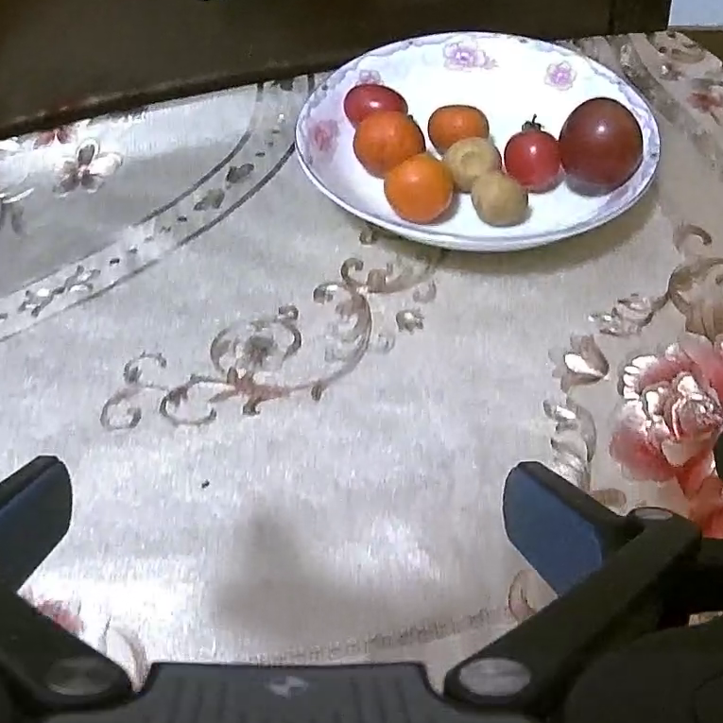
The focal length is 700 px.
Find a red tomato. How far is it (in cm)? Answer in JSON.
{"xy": [371, 97], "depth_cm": 35.3}
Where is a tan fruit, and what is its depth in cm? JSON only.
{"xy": [471, 157], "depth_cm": 31.7}
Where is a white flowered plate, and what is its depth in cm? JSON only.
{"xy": [518, 80], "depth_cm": 37.7}
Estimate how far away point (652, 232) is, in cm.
30.5
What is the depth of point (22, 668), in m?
0.060
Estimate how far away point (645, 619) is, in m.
0.069
